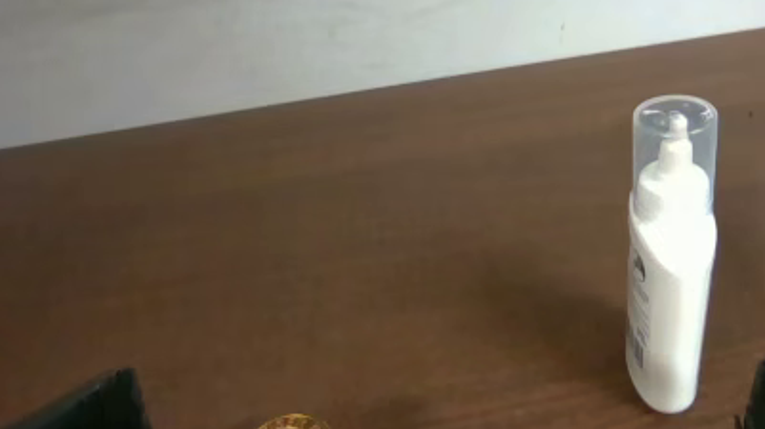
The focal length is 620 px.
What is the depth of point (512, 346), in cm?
32.3
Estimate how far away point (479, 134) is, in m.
0.52
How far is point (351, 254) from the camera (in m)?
0.41
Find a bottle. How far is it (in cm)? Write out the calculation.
Location: (672, 225)
Edges: (631, 253), (713, 255)
Apparent span = sqrt((713 - 631)^2 + (255 - 253)^2) = 82 px
Physical span ≈ 2.9 cm
Depth = focal length * physical span / apparent span = 620 * 2.9 / 82 = 21.9 cm
